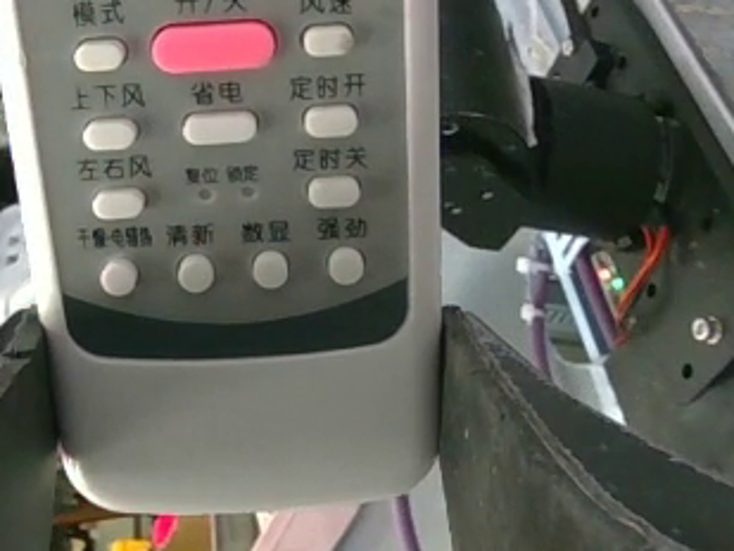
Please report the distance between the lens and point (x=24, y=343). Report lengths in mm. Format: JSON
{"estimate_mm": 122}

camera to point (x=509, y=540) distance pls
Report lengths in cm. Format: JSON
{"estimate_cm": 10.6}

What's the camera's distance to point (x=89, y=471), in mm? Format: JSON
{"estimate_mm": 138}

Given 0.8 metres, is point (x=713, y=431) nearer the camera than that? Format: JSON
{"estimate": true}

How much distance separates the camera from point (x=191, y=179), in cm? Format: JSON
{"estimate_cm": 12.4}

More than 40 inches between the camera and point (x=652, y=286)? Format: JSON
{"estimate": false}

